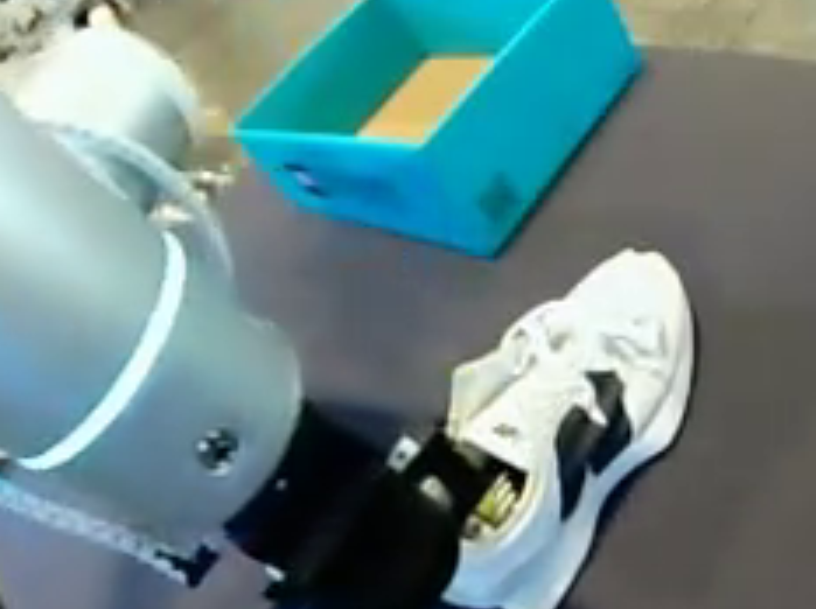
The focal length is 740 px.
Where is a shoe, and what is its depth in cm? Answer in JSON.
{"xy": [579, 397], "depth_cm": 44.6}
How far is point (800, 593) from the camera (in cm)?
39.0
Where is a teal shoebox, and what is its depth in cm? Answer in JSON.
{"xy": [478, 99], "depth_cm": 59.2}
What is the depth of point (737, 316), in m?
0.508
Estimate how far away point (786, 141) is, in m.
0.564
